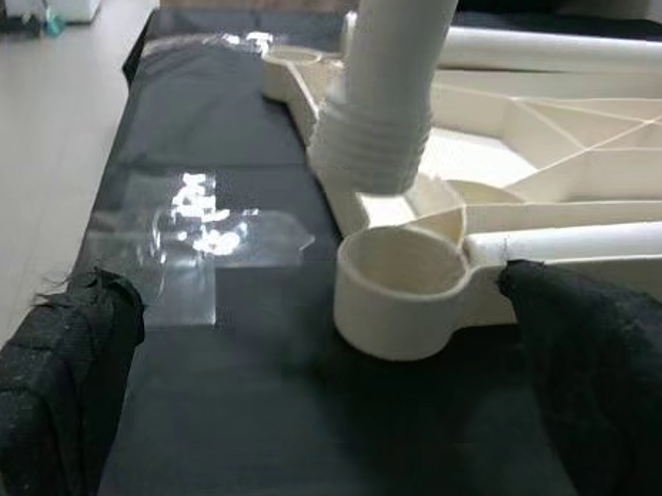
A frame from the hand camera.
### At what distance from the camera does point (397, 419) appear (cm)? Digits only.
22.8

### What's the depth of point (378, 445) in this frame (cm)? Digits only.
21.8

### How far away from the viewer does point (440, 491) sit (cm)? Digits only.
20.6

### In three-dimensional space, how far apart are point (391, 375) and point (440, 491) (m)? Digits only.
0.053

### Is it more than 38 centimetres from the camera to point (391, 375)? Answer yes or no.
No.

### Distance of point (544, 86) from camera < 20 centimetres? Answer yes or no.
No.

